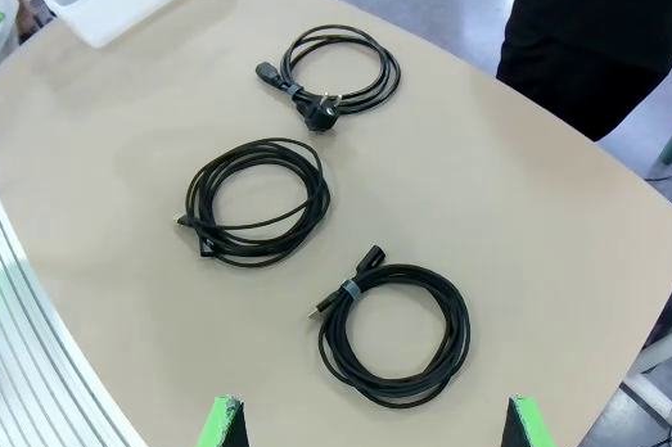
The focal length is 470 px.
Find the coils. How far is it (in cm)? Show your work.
Location: (396, 330)
Opposite edges: (345, 382), (447, 279)
Apparent span = sqrt((447 - 345)^2 + (382 - 279)^2) = 145 px
Actual span ≈ 13.5 cm
Depth = focal length * actual span / apparent span = 470 * 13.5 / 145 = 43.8 cm
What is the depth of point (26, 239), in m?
0.515
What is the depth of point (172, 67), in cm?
60.9
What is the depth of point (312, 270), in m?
0.468
